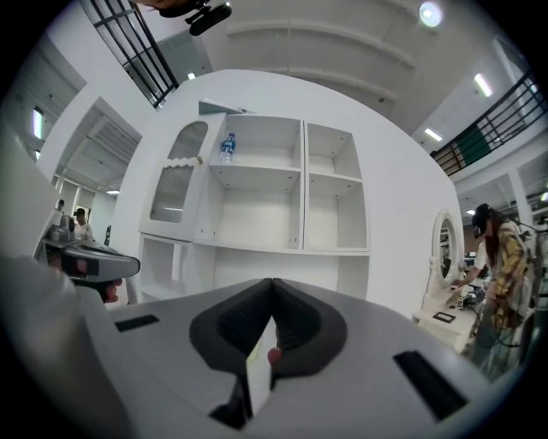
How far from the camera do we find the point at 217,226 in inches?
25.01

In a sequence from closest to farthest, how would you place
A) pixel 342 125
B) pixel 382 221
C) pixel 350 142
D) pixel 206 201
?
pixel 206 201 → pixel 350 142 → pixel 382 221 → pixel 342 125

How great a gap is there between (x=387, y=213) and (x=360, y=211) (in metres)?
0.387

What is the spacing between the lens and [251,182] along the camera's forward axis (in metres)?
0.615

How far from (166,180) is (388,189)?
1.278 metres

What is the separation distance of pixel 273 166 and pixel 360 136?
867 millimetres

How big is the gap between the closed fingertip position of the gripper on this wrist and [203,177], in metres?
0.491

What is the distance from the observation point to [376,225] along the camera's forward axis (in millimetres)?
657

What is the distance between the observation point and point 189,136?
1.669ft

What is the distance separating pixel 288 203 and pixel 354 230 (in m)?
0.362

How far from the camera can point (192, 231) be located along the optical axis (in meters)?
0.415

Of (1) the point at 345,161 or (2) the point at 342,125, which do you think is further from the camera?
(2) the point at 342,125

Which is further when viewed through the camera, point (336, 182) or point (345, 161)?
point (345, 161)

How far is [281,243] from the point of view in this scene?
66.6 centimetres

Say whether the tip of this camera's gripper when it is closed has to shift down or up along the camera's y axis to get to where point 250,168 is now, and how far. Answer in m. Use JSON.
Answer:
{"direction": "up", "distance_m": 0.253}

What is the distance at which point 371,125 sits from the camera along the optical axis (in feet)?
2.813

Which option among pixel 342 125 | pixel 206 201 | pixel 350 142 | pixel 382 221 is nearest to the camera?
pixel 206 201

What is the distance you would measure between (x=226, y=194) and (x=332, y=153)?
694 mm

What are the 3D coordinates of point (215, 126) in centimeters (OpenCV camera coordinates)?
(-28.3, -43.5, 50.8)

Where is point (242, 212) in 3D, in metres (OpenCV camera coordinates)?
(-0.175, -0.030, 0.690)

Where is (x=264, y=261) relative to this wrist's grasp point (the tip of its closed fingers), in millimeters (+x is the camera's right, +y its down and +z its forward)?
(-49, 172, 545)

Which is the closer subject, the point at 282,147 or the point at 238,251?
the point at 238,251

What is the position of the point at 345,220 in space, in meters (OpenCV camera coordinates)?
(0.364, 0.015, 0.617)

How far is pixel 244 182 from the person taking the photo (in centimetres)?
61.5

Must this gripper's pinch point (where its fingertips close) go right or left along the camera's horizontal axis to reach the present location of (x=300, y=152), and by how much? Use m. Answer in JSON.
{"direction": "right", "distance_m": 0.117}

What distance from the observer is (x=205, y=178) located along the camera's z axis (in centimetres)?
47.1

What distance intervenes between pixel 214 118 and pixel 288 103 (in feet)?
2.319
